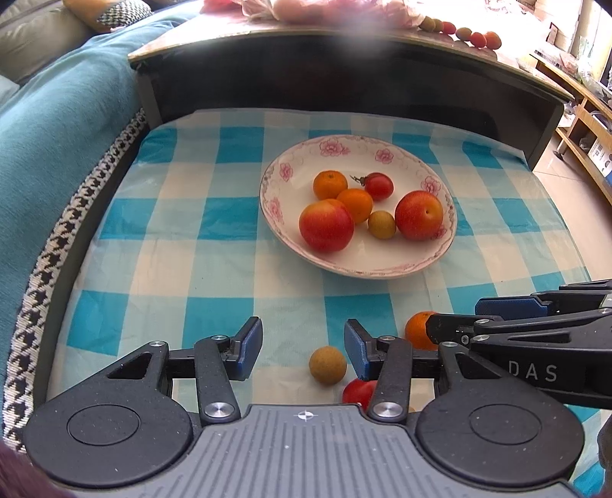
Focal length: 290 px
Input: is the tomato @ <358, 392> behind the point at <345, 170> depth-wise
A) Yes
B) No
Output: B) No
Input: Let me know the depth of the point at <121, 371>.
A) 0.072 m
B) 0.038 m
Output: A) 0.072 m
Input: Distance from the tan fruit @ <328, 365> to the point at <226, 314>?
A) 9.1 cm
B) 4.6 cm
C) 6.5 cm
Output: A) 9.1 cm
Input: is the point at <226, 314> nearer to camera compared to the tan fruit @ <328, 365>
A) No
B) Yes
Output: A) No
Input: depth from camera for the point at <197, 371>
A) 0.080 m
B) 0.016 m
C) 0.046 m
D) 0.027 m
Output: A) 0.080 m
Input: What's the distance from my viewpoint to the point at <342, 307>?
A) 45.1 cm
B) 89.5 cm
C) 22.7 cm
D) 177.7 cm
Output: C) 22.7 cm
